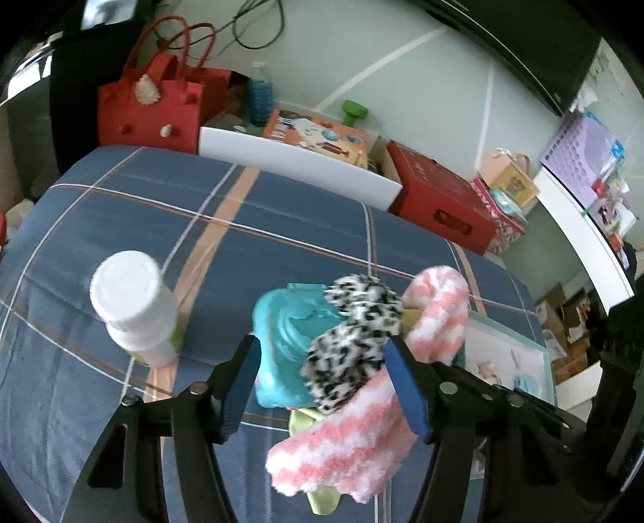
[request] Please compute the straight-line distance between the pink sock located at (342, 451) and the white bottle located at (133, 306).
[reply] 13.4 cm
[request] Checking: how far is the spot at (151, 152) from the teal wipes pack located at (281, 334)?
[reply] 42.1 cm
[request] Which of the pink sock located at (342, 451) and the spot at (314, 402) is at the greater distance from the camera?
[reply] the spot at (314, 402)
[request] How distant is the spot at (124, 298) from the spot at (168, 362)?
[reply] 9.4 cm
[request] I need to know which is nearer the camera, the teal wipes pack located at (281, 334) or the white bottle located at (133, 306).
[reply] the white bottle
